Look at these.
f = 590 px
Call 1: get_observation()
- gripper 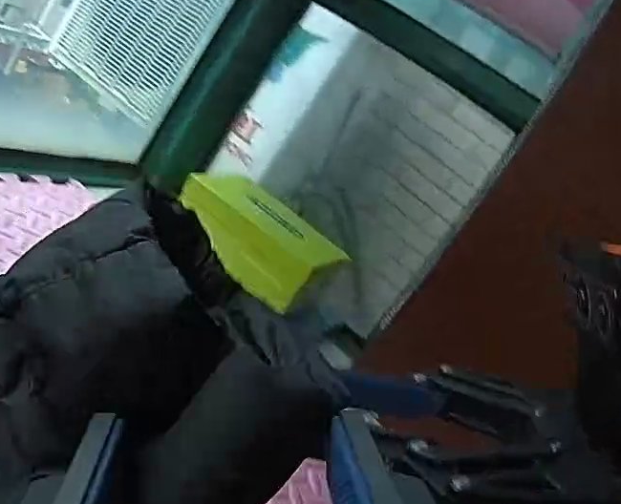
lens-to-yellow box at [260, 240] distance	86 centimeters
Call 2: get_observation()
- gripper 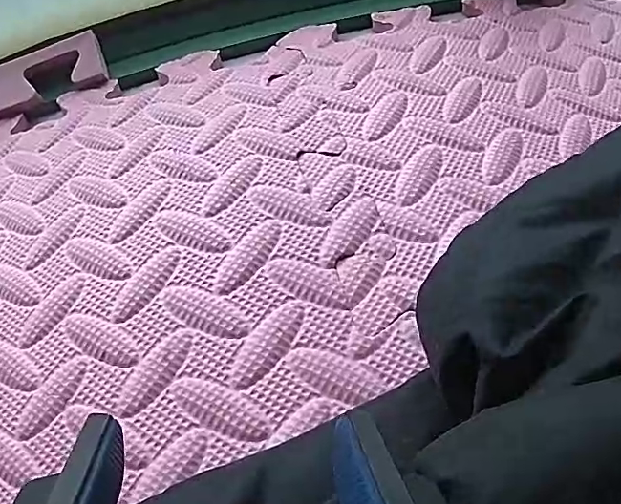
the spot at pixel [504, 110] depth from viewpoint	27 centimeters
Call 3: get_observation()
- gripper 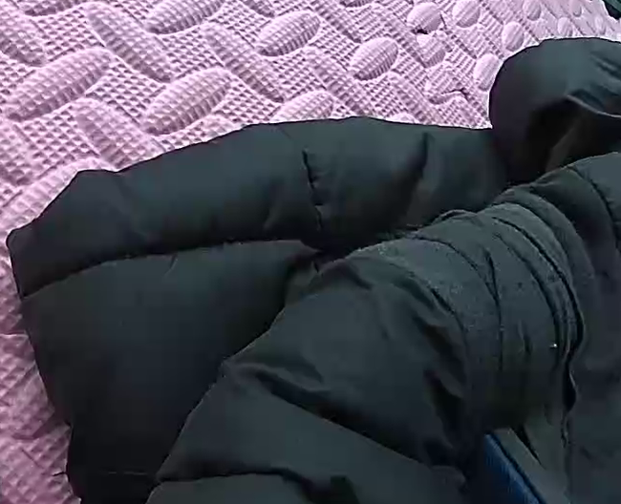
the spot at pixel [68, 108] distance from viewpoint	16 centimeters
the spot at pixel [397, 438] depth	11 centimeters
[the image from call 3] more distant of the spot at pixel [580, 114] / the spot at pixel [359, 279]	the spot at pixel [580, 114]
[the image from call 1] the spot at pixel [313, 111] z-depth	136 centimeters
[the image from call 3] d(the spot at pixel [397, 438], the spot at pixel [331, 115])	14 centimeters
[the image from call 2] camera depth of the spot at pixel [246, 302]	22 centimeters
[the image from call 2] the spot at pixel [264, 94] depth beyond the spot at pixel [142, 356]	9 centimeters
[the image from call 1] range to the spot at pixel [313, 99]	134 centimeters
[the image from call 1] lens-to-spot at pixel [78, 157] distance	95 centimeters
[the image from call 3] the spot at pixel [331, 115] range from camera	22 centimeters
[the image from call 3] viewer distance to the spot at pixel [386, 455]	11 centimeters
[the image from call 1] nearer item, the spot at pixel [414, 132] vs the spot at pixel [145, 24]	the spot at pixel [145, 24]
